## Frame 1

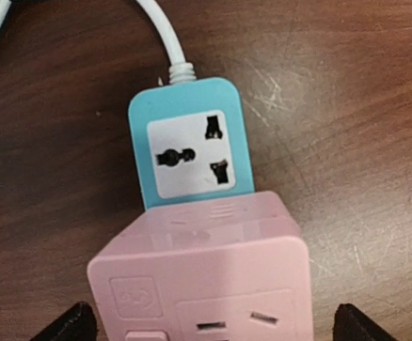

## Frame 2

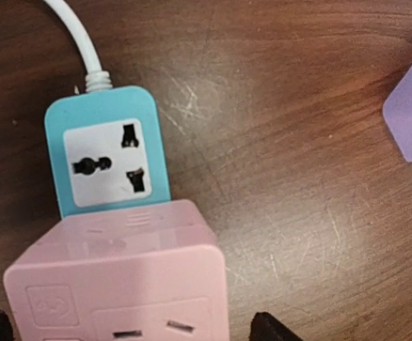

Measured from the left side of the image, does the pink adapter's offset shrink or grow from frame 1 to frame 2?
shrink
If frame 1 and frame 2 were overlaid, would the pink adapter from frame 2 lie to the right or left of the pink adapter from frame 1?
left
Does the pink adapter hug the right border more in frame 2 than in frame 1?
no
